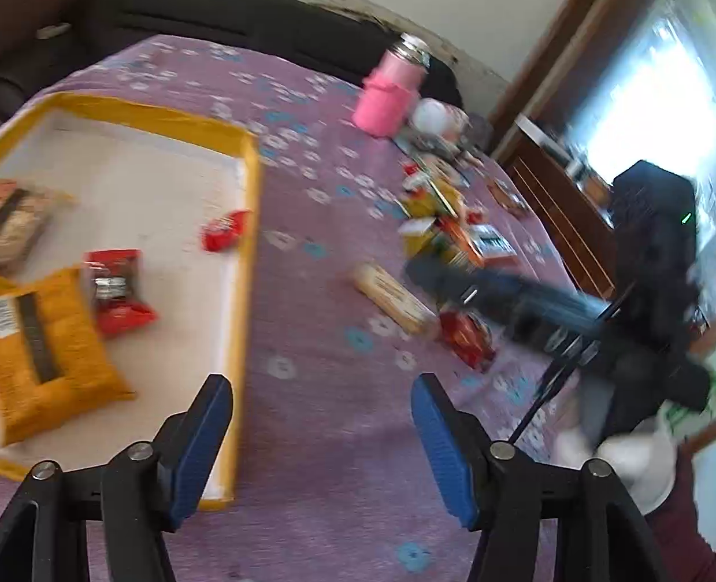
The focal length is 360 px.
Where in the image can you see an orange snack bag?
(44, 354)

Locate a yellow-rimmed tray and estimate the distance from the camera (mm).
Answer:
[255, 186], 257 mm

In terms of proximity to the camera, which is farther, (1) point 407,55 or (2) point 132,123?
(1) point 407,55

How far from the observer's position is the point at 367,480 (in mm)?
193

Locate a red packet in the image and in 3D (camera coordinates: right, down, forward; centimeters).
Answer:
(466, 337), at (9.5, 4.0, 30.1)

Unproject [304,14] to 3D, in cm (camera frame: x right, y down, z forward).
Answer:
(-19.3, -118.6, 118.0)

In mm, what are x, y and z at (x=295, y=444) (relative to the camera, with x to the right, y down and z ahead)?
(-34, 87, 188)

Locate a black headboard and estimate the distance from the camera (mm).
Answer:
[223,25], 1087 mm

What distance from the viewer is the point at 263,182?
33.5 cm

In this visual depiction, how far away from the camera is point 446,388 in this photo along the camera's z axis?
27.8 centimetres

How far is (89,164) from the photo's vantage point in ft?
0.762

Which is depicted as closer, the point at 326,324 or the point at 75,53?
the point at 326,324

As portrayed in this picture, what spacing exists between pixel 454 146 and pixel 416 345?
0.484m

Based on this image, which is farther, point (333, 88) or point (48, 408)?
point (333, 88)

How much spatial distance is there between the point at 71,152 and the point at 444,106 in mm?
663

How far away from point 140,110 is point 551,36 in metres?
1.888

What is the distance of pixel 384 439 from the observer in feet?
0.718

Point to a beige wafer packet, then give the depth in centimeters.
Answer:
(394, 299), 29.9 centimeters

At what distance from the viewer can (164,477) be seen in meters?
0.062

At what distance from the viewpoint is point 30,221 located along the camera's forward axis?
15.6 cm

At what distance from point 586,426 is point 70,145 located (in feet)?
1.472

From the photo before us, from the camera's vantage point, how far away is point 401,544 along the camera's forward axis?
6.75 inches

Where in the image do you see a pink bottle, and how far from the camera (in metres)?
[391, 94], 0.504 metres
